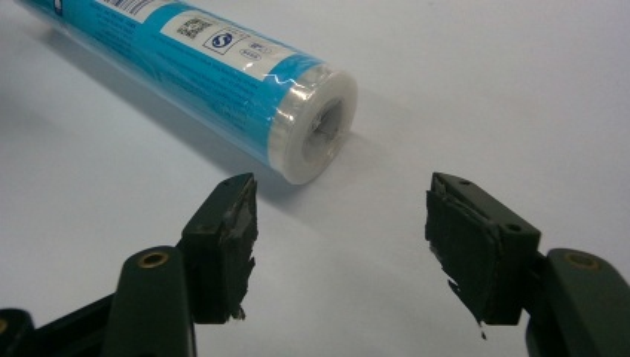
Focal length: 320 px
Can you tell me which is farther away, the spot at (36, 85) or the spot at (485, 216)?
The spot at (36, 85)
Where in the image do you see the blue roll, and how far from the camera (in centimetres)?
(216, 73), 15.4 centimetres
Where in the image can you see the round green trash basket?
I can't find the round green trash basket in this picture.
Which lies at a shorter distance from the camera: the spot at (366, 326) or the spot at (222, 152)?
The spot at (366, 326)
